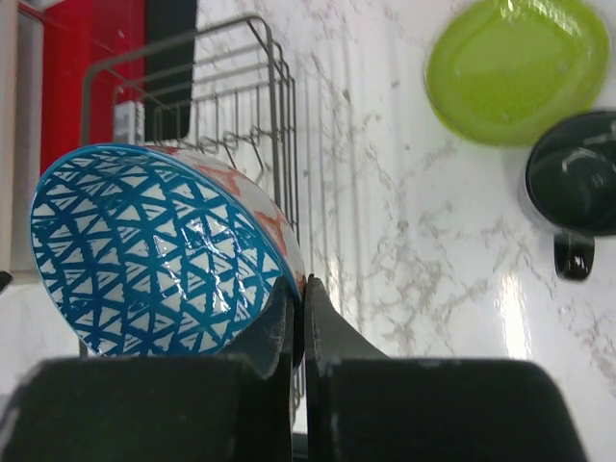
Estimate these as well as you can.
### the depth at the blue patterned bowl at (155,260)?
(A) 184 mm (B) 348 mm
(A) 184 mm

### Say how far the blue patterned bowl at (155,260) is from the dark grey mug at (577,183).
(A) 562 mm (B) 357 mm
(B) 357 mm

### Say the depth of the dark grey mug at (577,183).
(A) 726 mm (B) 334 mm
(B) 334 mm

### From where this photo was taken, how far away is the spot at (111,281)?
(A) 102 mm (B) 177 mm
(B) 177 mm

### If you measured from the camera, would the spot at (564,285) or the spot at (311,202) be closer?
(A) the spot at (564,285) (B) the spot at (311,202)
(A) the spot at (564,285)

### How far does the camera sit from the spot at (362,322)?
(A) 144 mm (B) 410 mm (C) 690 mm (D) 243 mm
(B) 410 mm

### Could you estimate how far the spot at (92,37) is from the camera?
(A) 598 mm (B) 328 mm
(A) 598 mm

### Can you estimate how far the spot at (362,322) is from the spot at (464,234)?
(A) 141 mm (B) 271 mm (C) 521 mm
(A) 141 mm

